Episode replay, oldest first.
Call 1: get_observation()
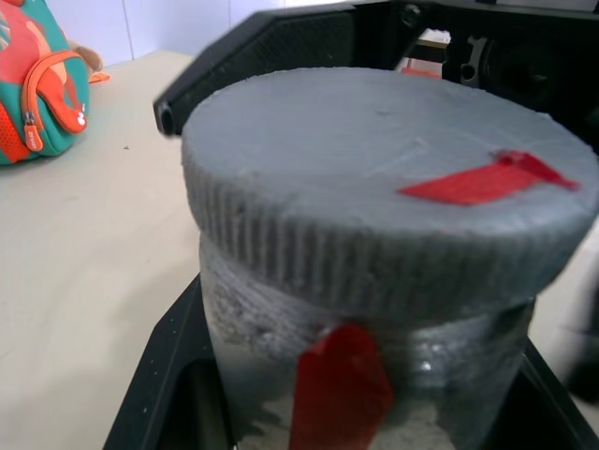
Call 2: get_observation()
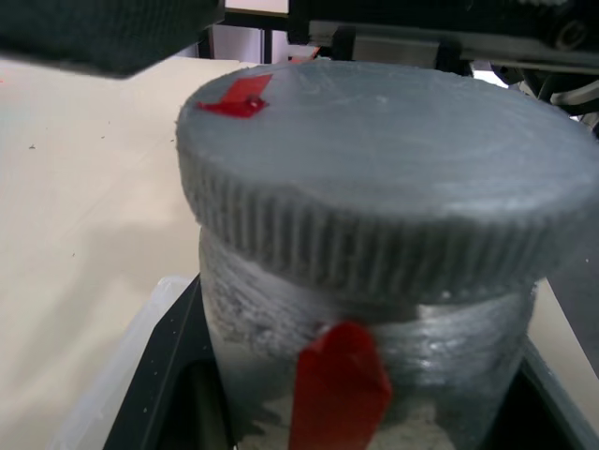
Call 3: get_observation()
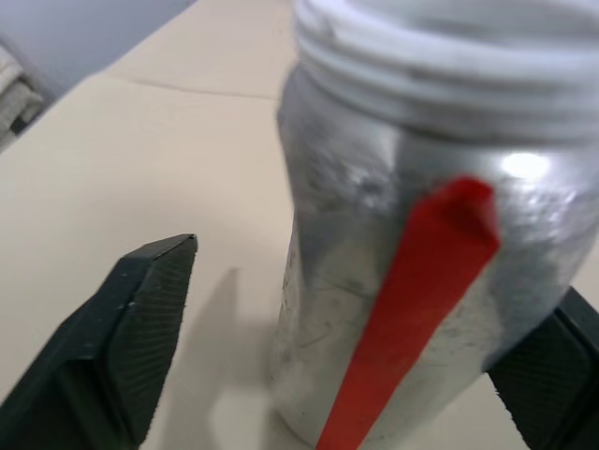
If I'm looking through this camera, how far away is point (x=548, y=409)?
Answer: Approximately 6cm.
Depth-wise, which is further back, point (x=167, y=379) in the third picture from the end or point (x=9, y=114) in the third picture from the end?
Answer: Looks like point (x=9, y=114) in the third picture from the end.
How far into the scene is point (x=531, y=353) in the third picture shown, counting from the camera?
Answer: Looks like 7cm.
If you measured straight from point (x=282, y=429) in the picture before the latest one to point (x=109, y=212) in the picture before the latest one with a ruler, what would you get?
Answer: 27cm
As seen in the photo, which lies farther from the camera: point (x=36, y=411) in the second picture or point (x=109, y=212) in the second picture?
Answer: My answer is point (x=109, y=212) in the second picture.
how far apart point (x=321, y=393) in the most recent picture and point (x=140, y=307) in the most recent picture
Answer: ~4cm
